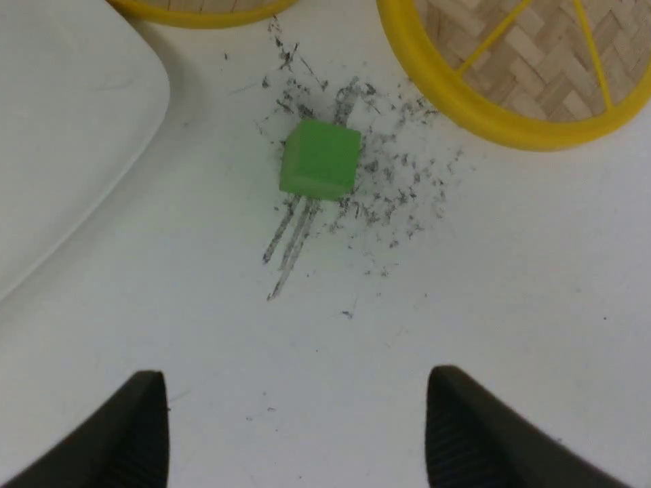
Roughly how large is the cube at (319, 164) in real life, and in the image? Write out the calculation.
Physical size: about 4.4 cm
Endpoints: (313, 197), (327, 123)
Apparent size = sqrt((327 - 313)^2 + (197 - 123)^2) = 75 px
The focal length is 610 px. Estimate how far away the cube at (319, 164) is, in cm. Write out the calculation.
Distance from the camera = focal length * physical size / apparent size = 610 * 4.4 / 75 = 35.8 cm
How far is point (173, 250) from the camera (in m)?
0.34
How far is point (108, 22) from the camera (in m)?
0.33
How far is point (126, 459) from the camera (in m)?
0.09
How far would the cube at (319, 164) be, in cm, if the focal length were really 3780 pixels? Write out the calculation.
Distance from the camera = focal length * physical size / apparent size = 3780 * 4.4 / 75 = 221.8 cm
